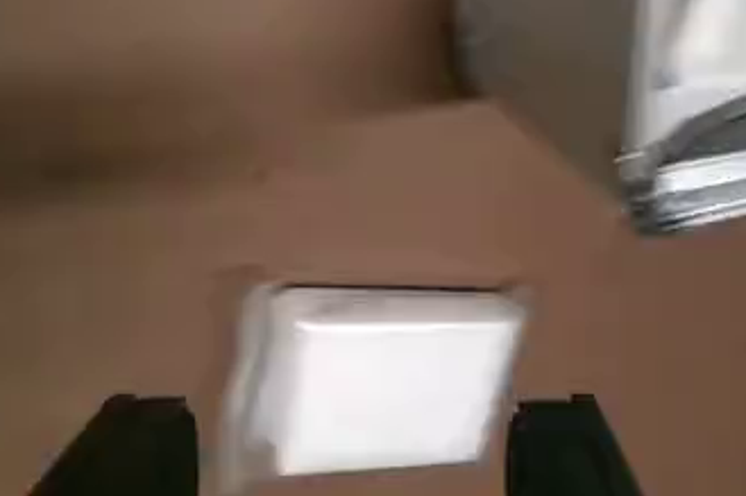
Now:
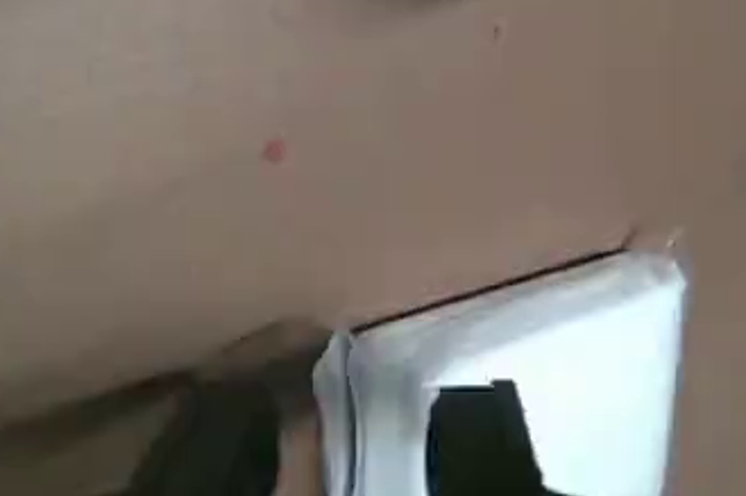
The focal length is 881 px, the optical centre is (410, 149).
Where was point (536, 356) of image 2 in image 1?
[392, 334]
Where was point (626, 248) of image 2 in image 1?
[496, 290]
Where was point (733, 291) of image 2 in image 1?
[589, 346]
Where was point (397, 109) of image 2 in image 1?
[339, 170]
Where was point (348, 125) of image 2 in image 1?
[306, 172]
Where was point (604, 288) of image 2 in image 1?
[458, 309]
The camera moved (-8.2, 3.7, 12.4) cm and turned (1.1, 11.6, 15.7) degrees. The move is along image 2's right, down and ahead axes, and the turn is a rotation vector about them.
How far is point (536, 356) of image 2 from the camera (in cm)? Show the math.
Same point in image 1: (392, 334)
Lens distortion: small
With the camera's turn undone = (392, 334) rotated by (-1.1, -11.6, -15.7) degrees = (267, 378)
Parallax in x = 267 - 536 = -269 px
Pixels from centre = 267 - 410 = -143 px
Depth = (focal length * move right - pixels from centre * move ahead) / parallax = (881 * (-8.2) - (-143) * 12.4) / (-269) = (-7224.2 - (-1773.2)) / (-269) = -5451 / (-269) = 20.3 cm
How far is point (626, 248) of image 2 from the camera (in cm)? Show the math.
Same point in image 1: (496, 290)
Lens distortion: small
With the camera's turn undone = (496, 290) rotated by (-1.1, -11.6, -15.7) degrees = (357, 302)
Parallax in x = 357 - 626 = -269 px
Pixels from centre = 357 - 410 = -53 px
Depth = (focal length * move right - pixels from centre * move ahead) / parallax = (881 * (-8.2) - (-53) * 12.4) / (-269) = (-7224.2 - (-657.2)) / (-269) = -6567 / (-269) = 24.4 cm
